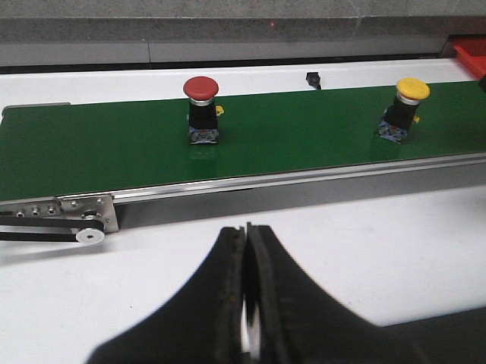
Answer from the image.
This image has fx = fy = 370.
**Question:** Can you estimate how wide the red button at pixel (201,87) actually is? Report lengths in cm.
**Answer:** I'd estimate 3.8 cm.

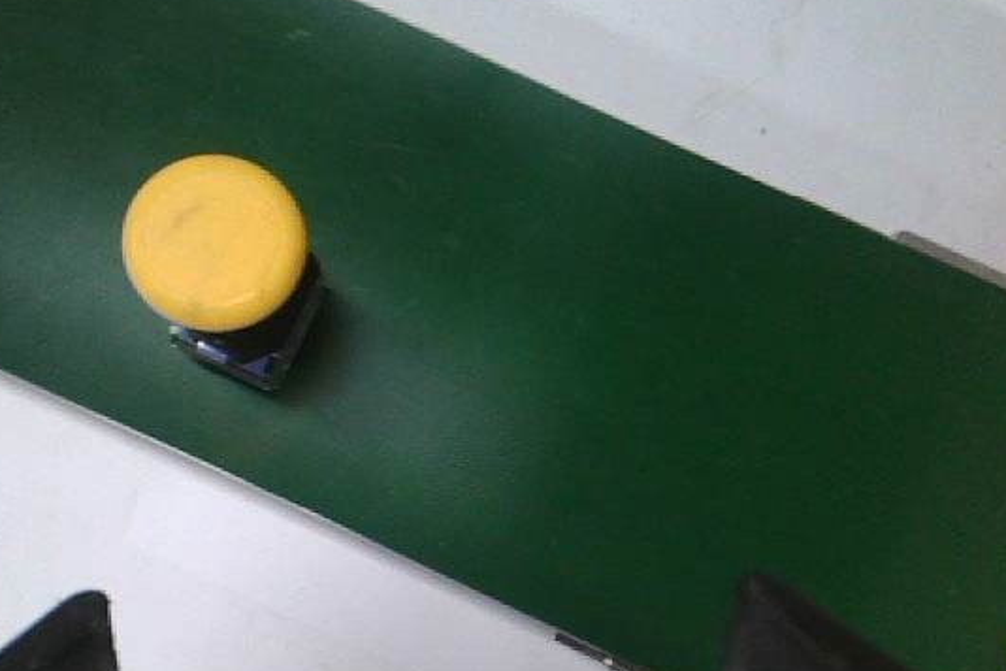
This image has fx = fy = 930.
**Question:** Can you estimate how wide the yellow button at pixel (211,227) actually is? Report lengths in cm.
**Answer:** I'd estimate 3.9 cm.

